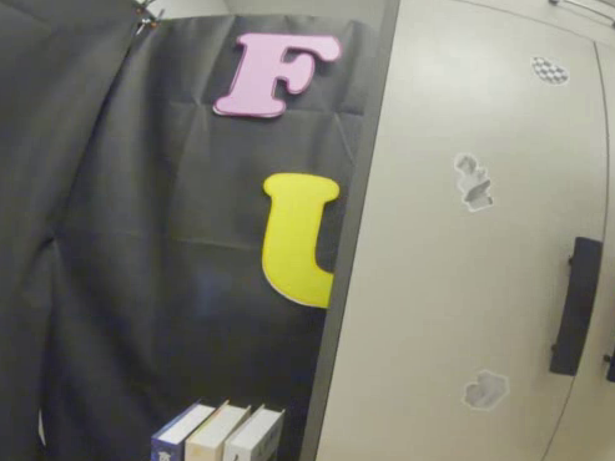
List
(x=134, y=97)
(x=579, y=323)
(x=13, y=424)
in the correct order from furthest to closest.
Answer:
(x=134, y=97), (x=13, y=424), (x=579, y=323)

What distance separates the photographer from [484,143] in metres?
0.38

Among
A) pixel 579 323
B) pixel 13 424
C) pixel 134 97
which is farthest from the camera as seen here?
pixel 134 97

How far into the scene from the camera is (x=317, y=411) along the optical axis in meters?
0.36

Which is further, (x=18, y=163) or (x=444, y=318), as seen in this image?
(x=18, y=163)

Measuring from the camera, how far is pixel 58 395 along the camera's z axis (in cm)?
78.4

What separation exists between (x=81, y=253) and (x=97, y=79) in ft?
1.74

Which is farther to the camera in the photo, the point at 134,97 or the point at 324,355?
the point at 134,97

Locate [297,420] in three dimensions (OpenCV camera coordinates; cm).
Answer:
(-2.6, 46.7, 77.7)

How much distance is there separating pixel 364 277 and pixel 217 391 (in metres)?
0.62

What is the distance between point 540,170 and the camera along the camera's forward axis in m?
0.37

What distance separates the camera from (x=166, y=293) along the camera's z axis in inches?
33.95

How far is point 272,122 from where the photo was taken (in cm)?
94.6

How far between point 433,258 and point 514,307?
99 mm

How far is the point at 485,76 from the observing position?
1.283 ft

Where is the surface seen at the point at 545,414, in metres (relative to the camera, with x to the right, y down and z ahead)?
(0.253, 0.207, 0.322)

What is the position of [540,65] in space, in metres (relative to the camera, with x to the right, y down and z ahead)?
(0.269, -0.246, 0.386)

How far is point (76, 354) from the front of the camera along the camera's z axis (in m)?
0.81

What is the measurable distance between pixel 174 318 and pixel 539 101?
83.3cm

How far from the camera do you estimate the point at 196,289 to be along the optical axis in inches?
33.84

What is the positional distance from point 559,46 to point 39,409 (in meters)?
1.26

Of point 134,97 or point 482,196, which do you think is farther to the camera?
point 134,97

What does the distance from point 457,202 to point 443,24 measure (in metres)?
0.27
